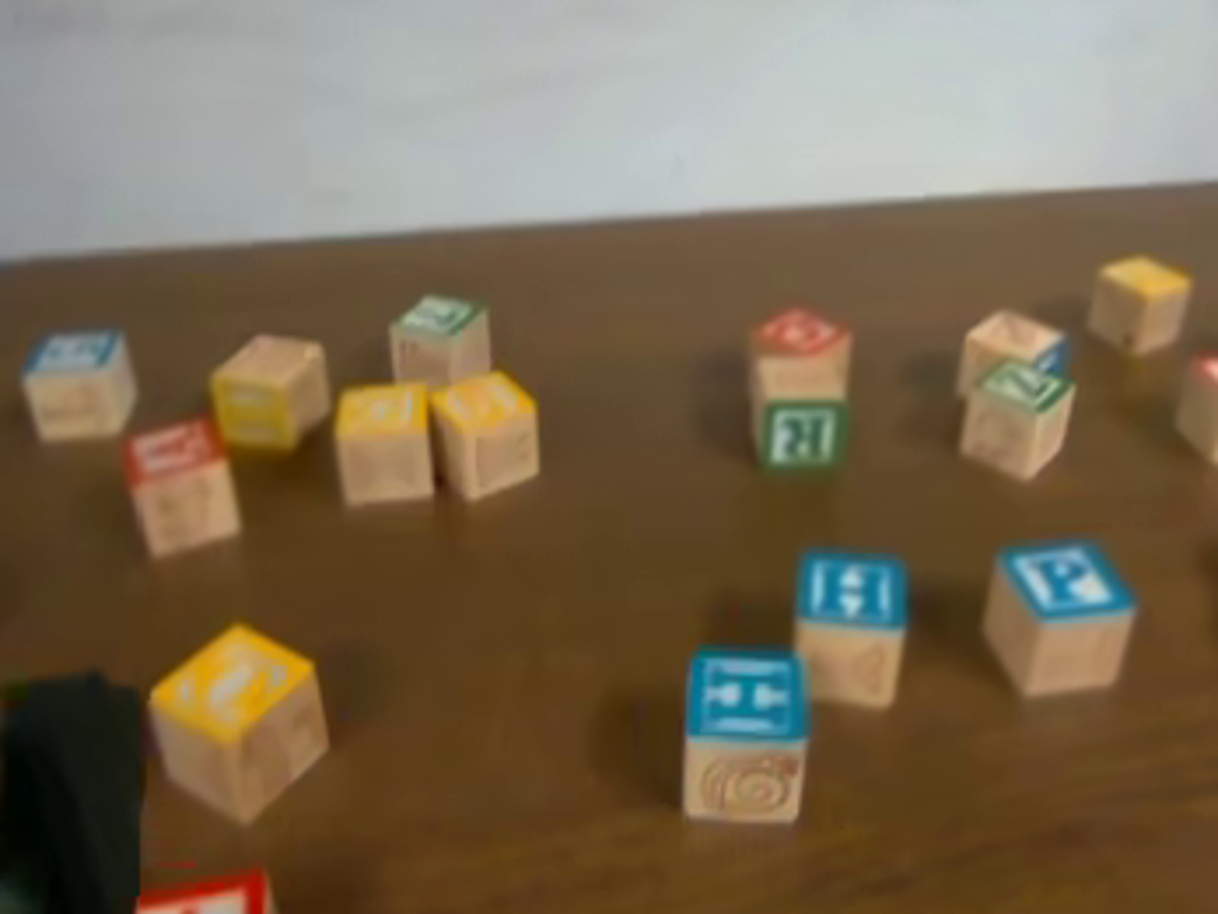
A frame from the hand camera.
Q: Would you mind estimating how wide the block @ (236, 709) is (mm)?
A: 45 mm
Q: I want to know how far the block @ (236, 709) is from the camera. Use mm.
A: 288 mm
